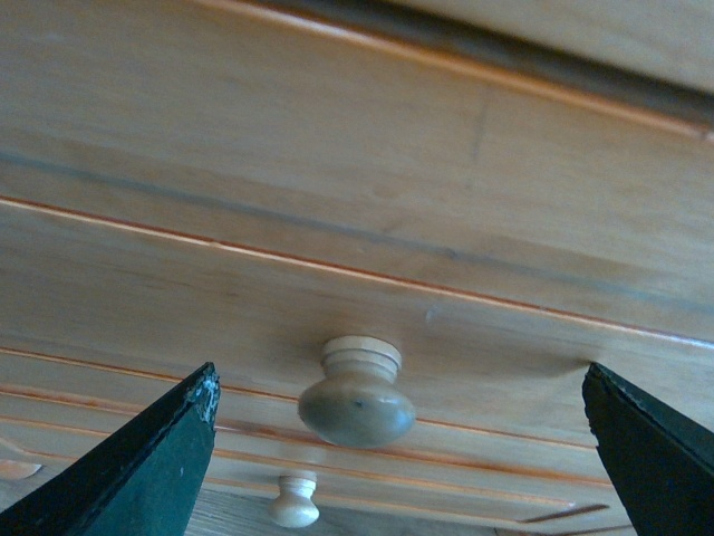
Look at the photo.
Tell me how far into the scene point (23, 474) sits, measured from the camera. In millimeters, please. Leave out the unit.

330

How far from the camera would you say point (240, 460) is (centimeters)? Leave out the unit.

19.9

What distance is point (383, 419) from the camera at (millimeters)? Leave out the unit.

87

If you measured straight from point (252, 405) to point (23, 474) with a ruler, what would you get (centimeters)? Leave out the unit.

31.0

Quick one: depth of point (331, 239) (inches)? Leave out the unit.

2.8

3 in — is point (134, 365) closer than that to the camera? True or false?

False.

